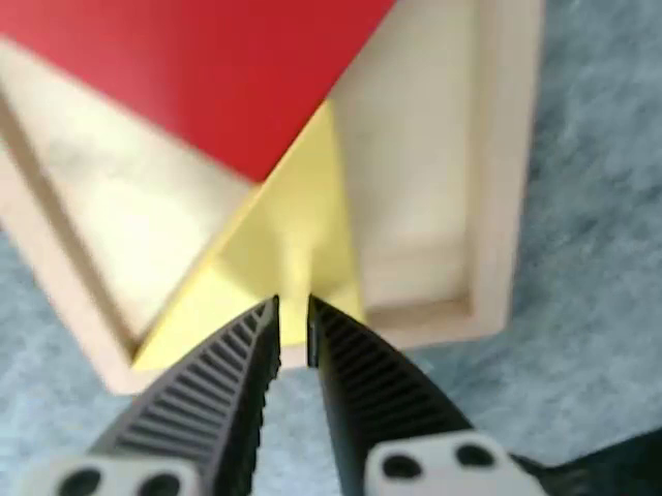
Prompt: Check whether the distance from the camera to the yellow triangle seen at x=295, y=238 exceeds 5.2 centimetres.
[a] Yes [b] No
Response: a

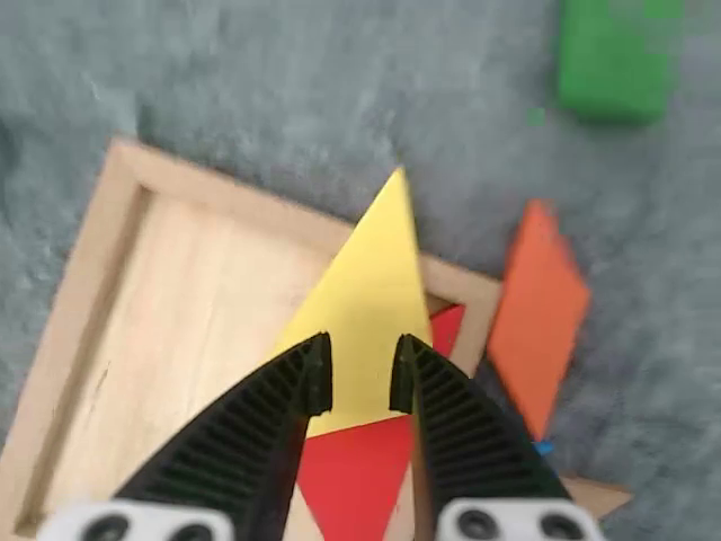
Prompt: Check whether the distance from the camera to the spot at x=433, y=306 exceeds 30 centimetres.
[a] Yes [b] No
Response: b

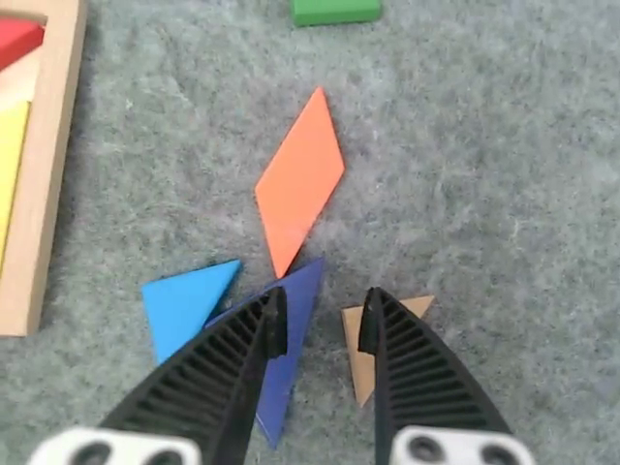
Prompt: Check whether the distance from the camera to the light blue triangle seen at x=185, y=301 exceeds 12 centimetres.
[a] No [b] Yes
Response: b

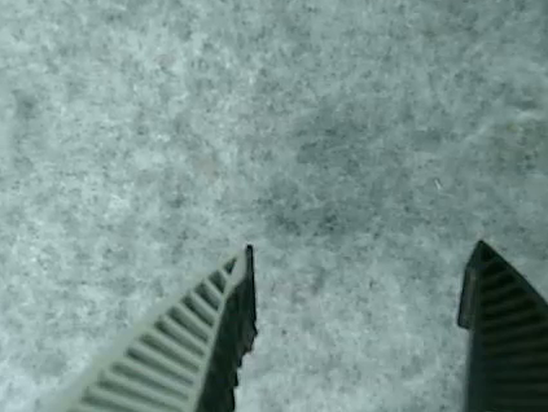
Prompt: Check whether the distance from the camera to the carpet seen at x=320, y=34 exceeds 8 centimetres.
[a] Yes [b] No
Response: a

